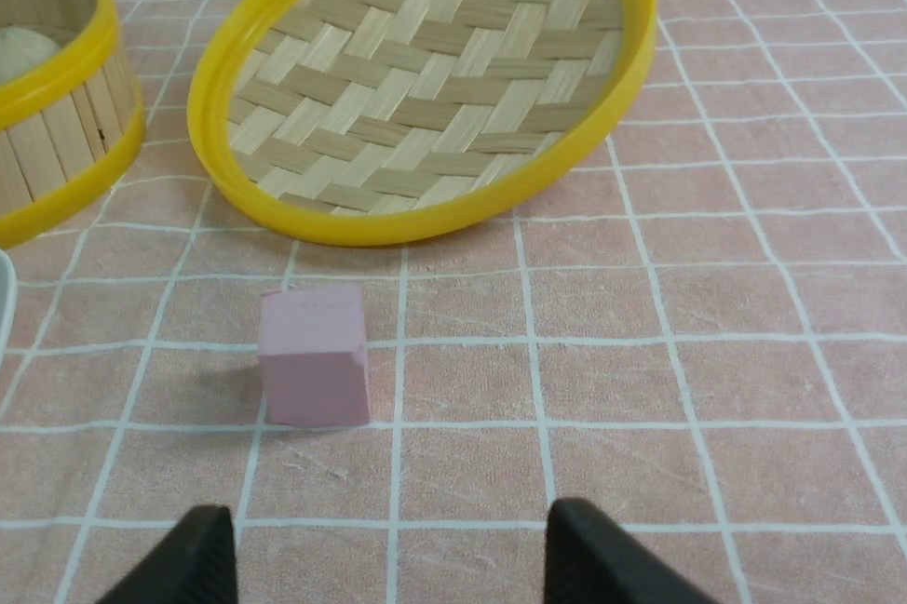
**Is the breadth of the pink cube smaller than 0.05 meters?**
yes

**the depth at the pink cube, in m? No need to be exact. Digits only.**
0.27

